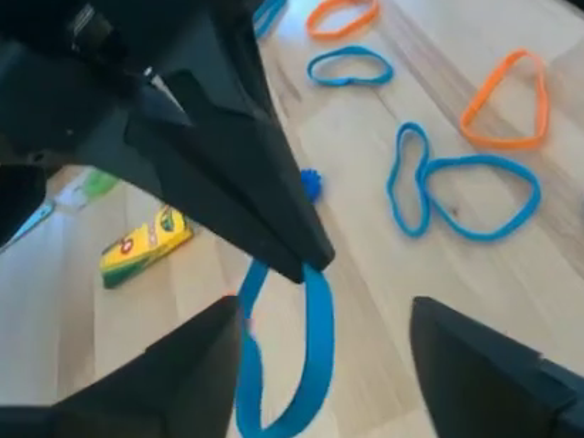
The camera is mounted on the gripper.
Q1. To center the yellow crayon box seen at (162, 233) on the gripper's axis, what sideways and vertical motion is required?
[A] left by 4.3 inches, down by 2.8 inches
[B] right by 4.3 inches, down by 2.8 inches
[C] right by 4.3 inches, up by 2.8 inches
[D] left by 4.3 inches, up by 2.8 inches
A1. A

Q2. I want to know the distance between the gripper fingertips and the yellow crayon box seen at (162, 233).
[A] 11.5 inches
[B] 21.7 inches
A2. A

